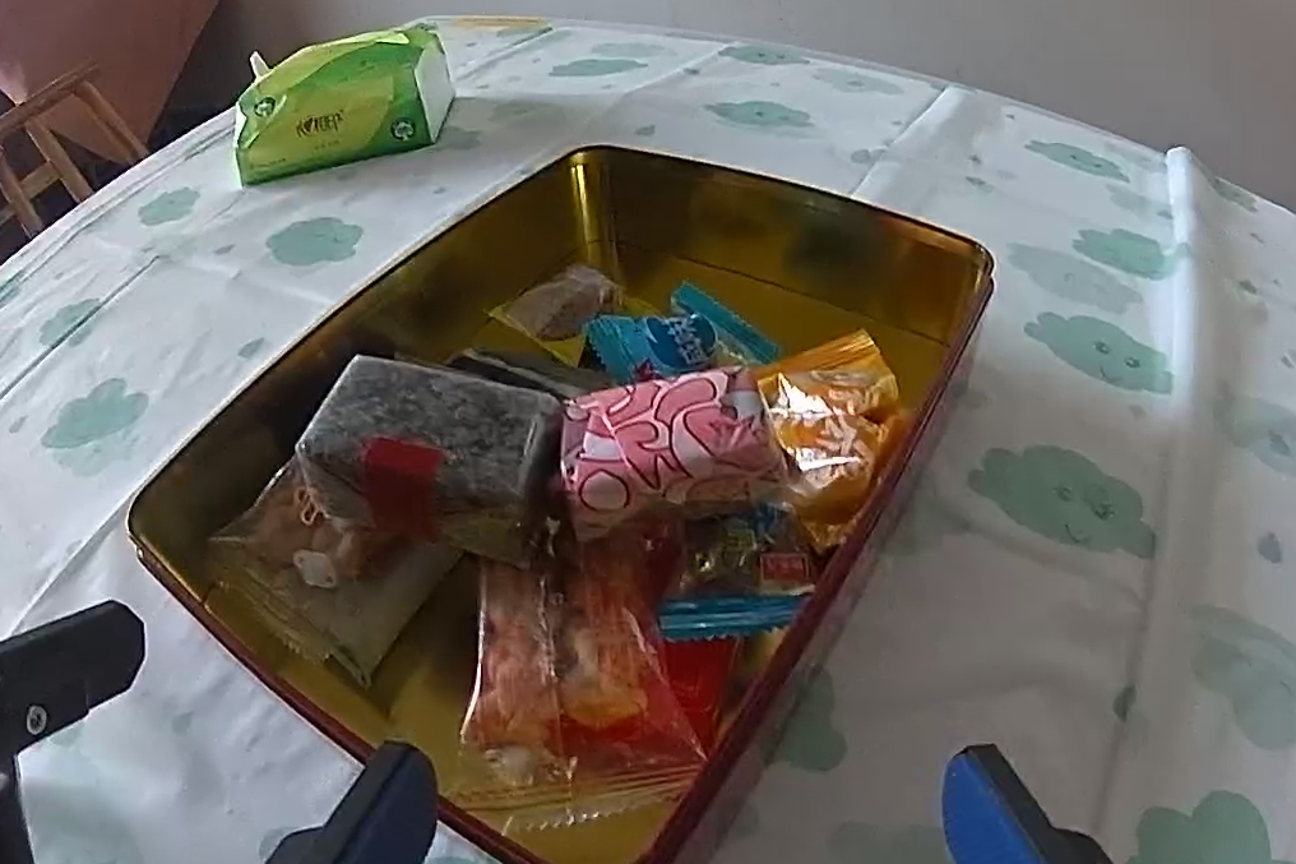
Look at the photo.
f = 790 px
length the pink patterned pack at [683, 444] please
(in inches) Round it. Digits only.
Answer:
2
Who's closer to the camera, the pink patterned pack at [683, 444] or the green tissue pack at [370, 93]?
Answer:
pink patterned pack
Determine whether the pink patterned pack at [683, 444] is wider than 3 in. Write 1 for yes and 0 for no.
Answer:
0
